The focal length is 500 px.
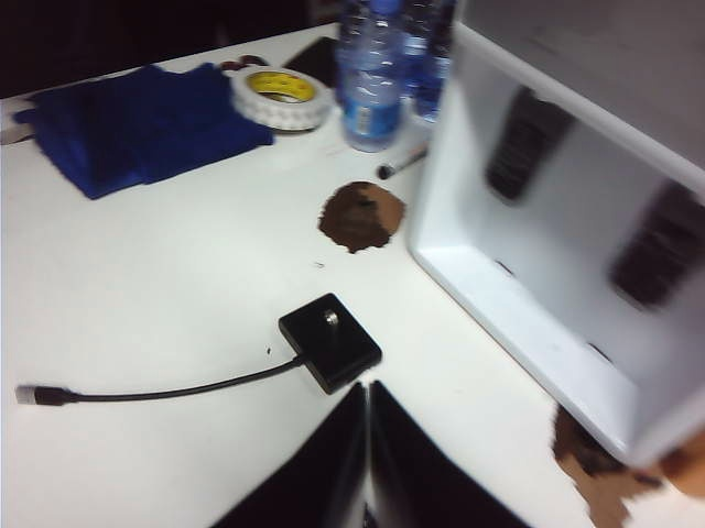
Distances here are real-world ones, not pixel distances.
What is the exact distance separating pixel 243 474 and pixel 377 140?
1.222 ft

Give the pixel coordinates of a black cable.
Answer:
[165, 392]

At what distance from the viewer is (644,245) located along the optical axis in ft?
0.879

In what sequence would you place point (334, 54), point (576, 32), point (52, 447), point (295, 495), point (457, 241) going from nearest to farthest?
point (295, 495) < point (576, 32) < point (52, 447) < point (457, 241) < point (334, 54)

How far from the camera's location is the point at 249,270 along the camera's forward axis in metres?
0.453

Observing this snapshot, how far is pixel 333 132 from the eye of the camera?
59.8cm

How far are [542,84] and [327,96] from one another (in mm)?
389

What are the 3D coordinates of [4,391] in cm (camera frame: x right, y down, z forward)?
(-25.7, 9.3, 36.4)

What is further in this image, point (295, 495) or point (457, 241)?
point (457, 241)

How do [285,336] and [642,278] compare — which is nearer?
[642,278]

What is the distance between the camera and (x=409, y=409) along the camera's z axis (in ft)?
1.225

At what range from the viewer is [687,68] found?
199 millimetres

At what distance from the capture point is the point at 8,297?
1.406 ft

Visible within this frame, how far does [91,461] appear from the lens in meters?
0.333

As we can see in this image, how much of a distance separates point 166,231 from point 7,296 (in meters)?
0.141

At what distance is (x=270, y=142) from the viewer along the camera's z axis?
577 mm

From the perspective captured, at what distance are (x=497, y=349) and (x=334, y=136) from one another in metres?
0.318

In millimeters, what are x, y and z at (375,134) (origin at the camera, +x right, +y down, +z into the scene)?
(18, -142, 556)
